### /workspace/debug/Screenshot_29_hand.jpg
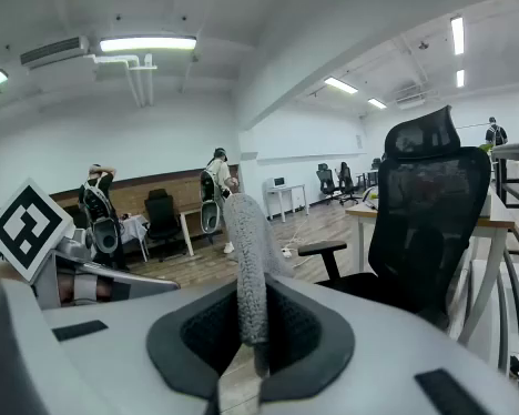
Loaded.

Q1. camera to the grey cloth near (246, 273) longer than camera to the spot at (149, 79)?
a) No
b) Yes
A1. a

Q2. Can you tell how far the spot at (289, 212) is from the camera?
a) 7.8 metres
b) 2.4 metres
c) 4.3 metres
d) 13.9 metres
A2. c

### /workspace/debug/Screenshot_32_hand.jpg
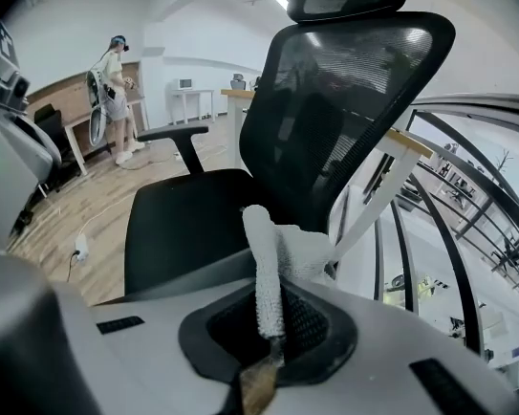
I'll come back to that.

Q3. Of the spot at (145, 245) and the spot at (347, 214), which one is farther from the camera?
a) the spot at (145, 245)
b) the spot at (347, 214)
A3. b

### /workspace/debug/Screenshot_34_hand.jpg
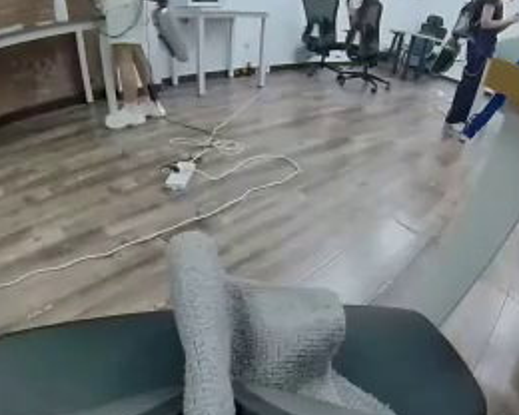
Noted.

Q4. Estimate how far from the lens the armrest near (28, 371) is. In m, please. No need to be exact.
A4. 0.1 metres.

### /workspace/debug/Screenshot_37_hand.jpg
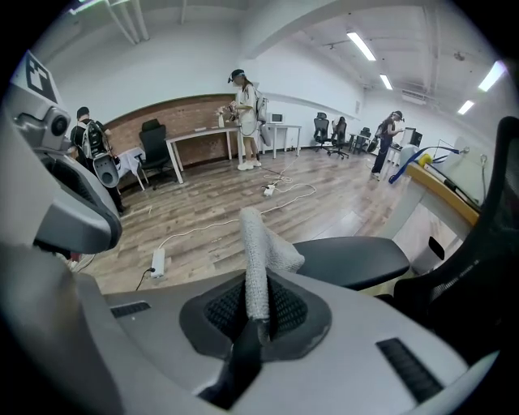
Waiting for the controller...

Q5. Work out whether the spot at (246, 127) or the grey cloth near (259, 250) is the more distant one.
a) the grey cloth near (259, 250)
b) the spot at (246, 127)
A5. b

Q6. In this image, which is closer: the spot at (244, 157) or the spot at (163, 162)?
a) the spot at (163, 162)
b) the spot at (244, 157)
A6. a

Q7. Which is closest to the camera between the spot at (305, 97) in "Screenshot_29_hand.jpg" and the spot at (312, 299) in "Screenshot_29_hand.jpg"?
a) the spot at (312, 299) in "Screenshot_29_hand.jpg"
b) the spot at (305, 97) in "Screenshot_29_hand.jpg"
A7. a

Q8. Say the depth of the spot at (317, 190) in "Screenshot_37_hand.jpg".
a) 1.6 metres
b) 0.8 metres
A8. a

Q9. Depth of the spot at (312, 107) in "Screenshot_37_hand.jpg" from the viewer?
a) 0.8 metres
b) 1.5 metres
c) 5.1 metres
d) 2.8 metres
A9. d

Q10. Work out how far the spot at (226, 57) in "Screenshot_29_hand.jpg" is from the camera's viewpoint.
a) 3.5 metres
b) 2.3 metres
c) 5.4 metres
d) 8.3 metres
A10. b

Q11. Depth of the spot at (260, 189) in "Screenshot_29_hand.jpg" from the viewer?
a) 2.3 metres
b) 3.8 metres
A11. b

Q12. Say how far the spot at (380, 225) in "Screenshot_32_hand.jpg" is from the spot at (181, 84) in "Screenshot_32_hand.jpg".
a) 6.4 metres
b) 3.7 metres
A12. b

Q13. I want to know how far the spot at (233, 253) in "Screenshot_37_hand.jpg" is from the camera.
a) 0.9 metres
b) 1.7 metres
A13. a

